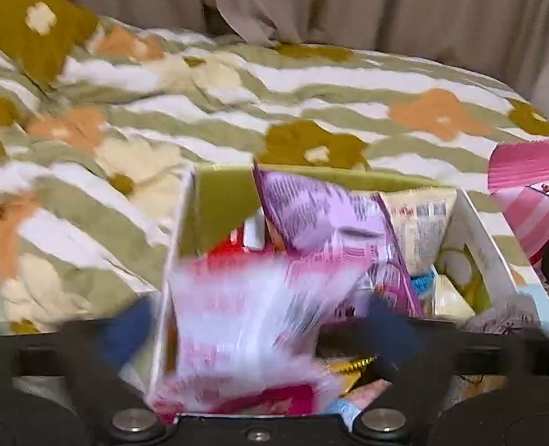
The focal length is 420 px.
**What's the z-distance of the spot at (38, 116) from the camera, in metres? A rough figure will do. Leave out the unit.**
0.86

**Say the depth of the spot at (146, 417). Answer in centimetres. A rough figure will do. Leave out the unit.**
6

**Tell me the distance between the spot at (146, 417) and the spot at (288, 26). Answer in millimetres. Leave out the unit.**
1319

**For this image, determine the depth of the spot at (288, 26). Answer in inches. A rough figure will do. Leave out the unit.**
48

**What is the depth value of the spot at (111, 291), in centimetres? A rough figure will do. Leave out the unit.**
56

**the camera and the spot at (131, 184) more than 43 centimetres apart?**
Yes

